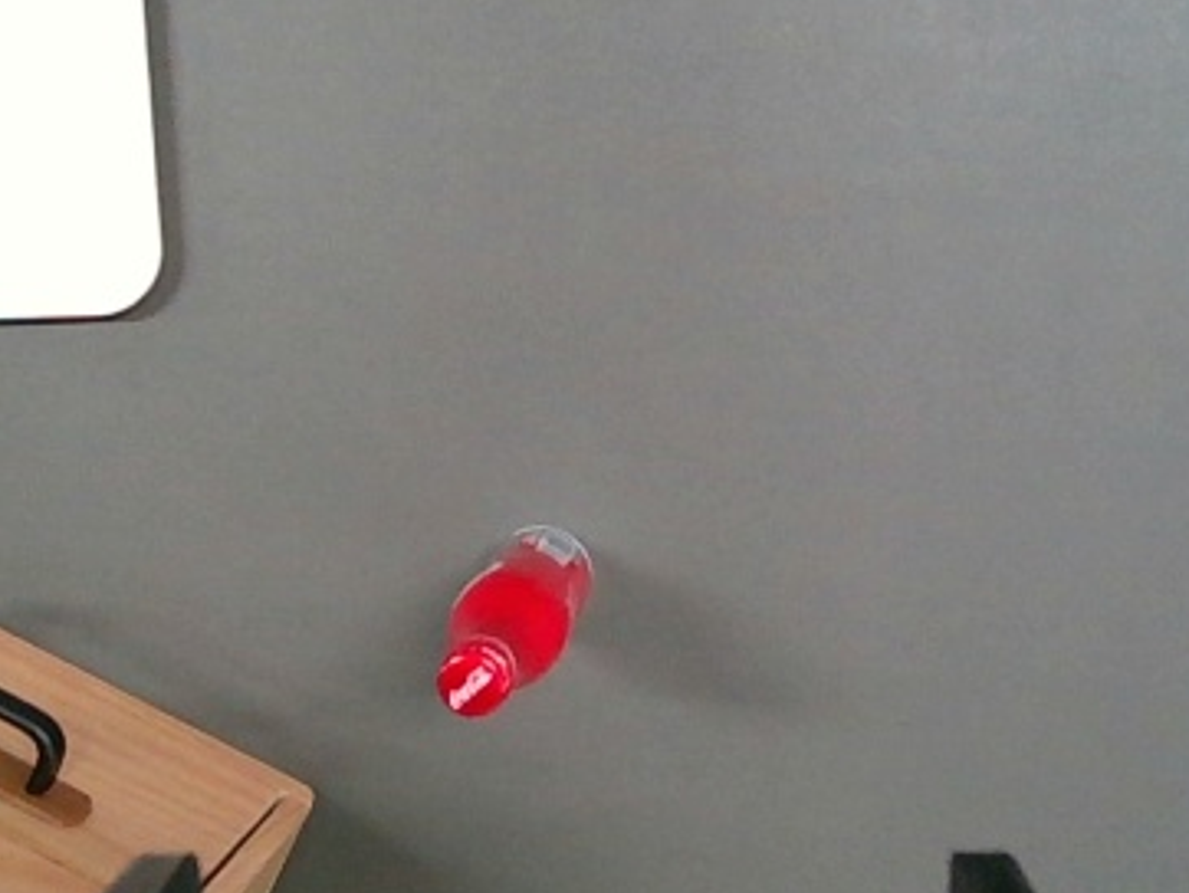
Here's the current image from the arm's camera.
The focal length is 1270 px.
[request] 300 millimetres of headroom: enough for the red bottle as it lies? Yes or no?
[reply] Yes
